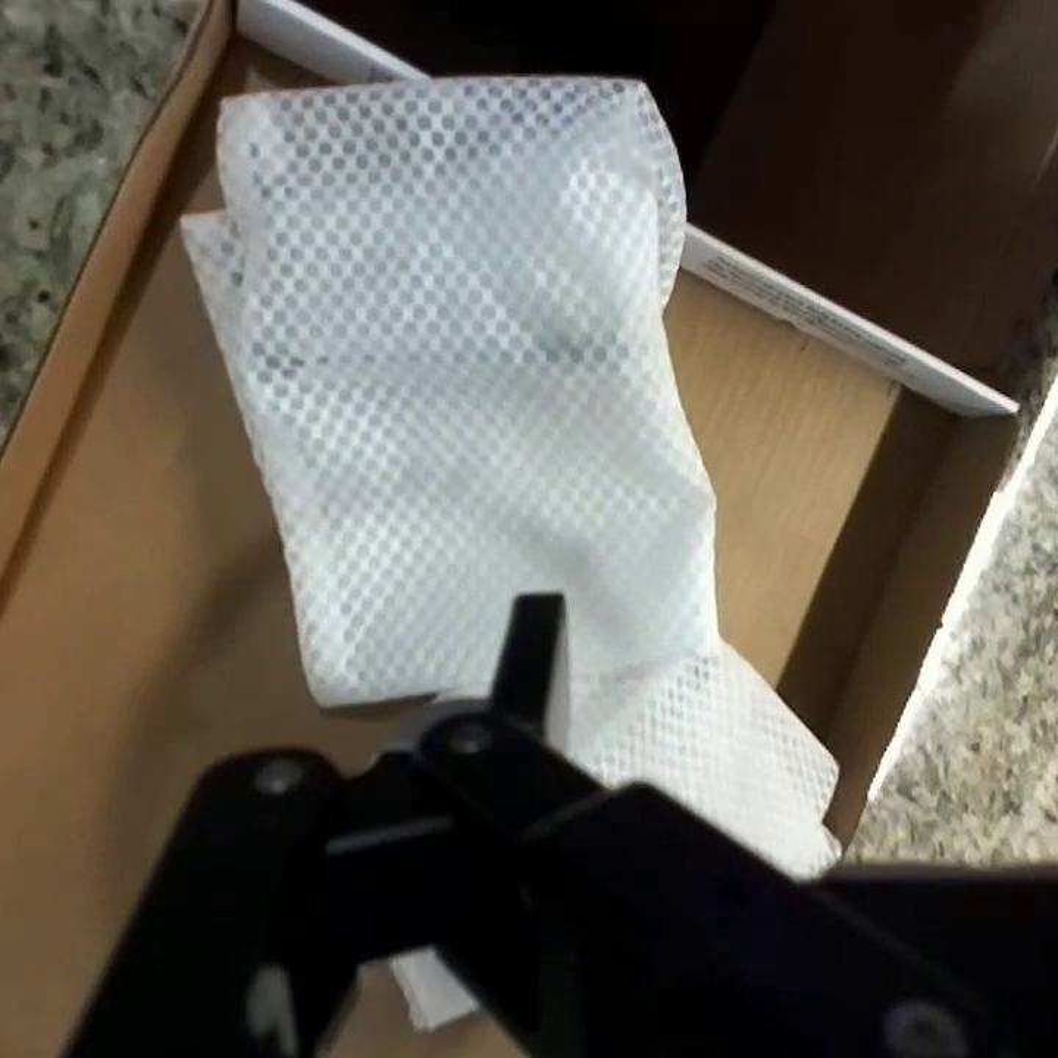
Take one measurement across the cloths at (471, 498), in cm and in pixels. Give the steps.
Actual span ≈ 14.1 cm
Edge pixels: (284, 547), (694, 440)
Span in pixels = √((694 − 284)² + (547 − 440)²) = 424 px
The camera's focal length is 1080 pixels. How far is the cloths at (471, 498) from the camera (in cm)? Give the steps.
Distance from the camera = focal length × actual span ÷ span in pixels = 1080 × 14.1 ÷ 424 = 35.9 cm
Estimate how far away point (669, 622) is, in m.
0.39
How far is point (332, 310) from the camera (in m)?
0.34
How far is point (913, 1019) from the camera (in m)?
0.07
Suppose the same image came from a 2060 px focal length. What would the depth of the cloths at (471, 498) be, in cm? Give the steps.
Distance from the camera = focal length × actual span ÷ span in pixels = 2060 × 14.1 ÷ 424 = 68.5 cm
